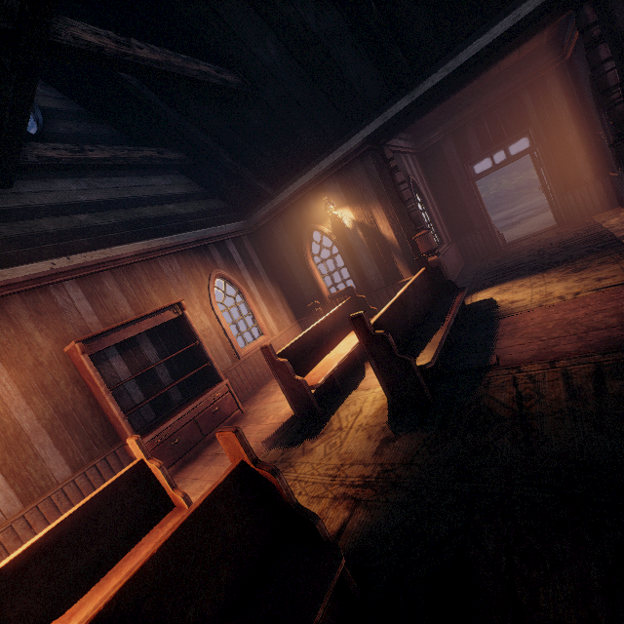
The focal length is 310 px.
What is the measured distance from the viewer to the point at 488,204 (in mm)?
30766

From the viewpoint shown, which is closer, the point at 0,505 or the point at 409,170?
the point at 0,505

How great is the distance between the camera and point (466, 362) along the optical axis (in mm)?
4133

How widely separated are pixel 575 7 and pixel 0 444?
33.6 ft

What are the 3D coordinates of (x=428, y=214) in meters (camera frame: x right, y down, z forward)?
(3.29, -2.74, 8.80)

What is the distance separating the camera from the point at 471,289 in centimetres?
707

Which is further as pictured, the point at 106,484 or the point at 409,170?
the point at 409,170

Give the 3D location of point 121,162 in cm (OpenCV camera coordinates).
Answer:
(-380, -298, 622)

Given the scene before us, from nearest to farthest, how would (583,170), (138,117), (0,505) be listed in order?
(0,505)
(138,117)
(583,170)

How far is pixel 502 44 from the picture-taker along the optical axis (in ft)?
16.4

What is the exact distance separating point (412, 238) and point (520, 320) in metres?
2.95

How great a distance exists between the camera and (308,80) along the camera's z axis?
5910mm

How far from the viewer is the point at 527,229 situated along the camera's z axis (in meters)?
15.2

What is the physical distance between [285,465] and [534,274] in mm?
5709

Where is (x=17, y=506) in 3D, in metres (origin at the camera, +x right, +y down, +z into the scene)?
(-4.02, 2.65, 4.26)

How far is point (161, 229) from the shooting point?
707 centimetres

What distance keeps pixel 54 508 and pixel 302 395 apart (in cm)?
390

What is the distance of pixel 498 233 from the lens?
1027 centimetres

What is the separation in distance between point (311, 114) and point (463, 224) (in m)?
5.94

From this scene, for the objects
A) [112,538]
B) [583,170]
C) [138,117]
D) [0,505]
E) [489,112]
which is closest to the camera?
[112,538]

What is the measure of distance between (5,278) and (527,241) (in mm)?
11607

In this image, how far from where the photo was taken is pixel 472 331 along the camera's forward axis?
497 cm

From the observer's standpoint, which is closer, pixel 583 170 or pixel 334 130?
pixel 334 130
